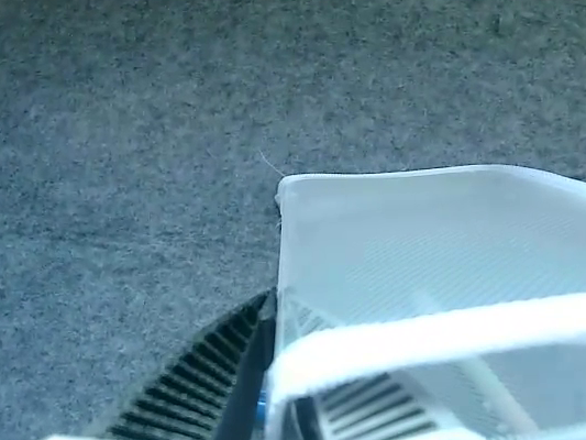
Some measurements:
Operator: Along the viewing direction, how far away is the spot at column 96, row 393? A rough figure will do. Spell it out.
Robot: twenty-six centimetres
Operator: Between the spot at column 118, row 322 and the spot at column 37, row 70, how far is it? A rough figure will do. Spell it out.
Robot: eighteen centimetres
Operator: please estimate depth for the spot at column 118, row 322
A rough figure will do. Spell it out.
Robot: twenty-seven centimetres
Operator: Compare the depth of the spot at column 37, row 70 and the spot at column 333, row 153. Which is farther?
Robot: the spot at column 37, row 70
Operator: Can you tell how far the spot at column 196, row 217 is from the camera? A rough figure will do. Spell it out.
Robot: twenty-nine centimetres
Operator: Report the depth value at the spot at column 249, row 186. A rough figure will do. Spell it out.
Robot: thirty centimetres
